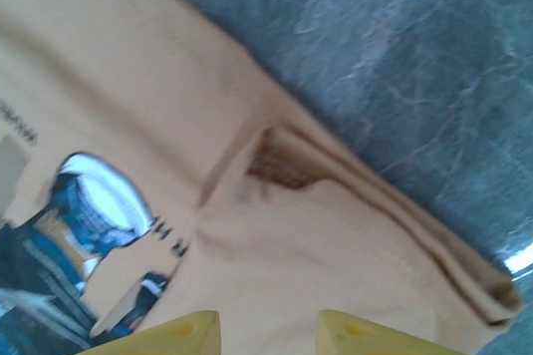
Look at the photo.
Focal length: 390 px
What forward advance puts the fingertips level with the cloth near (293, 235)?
2.0 in more.
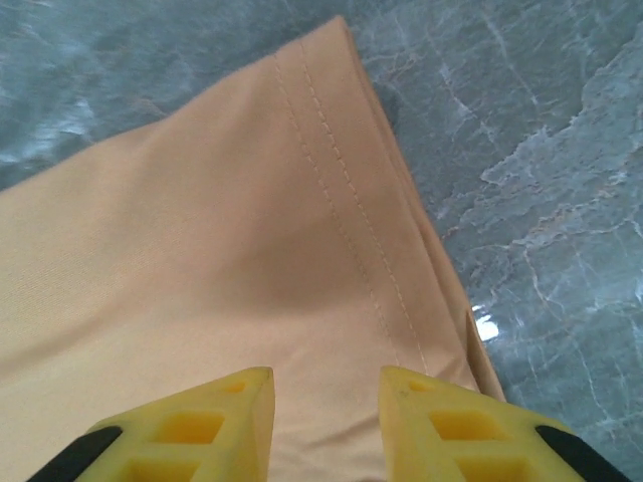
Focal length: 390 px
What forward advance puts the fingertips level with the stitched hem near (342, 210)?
0.7 in more.
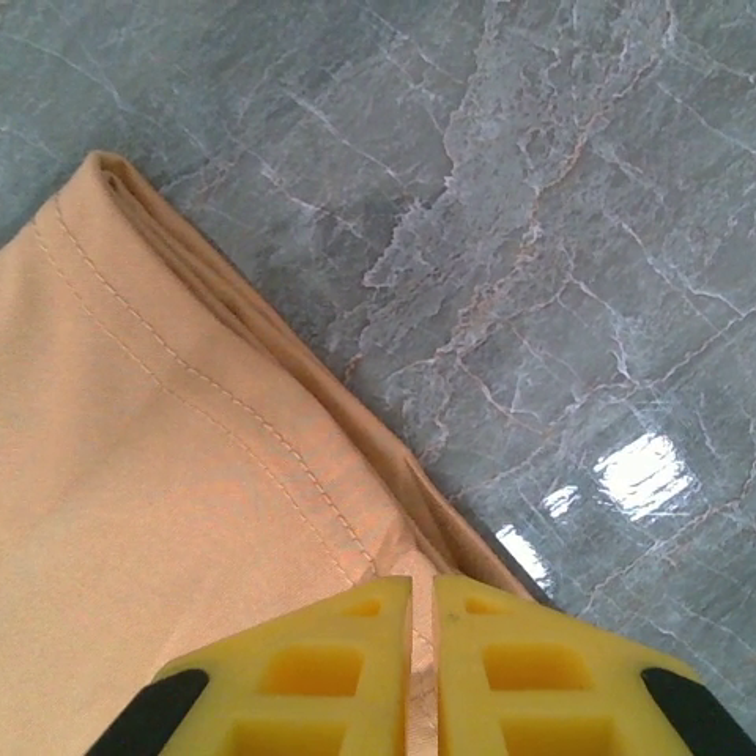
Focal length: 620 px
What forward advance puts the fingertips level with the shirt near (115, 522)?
1.3 in more.
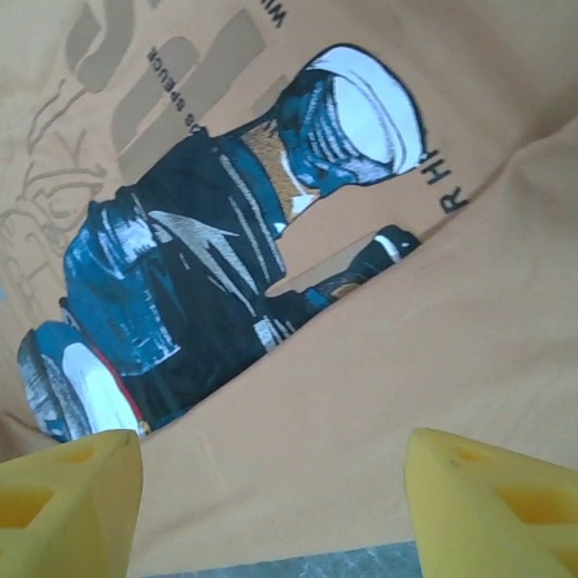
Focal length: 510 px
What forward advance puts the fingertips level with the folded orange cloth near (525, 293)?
2.5 in more.
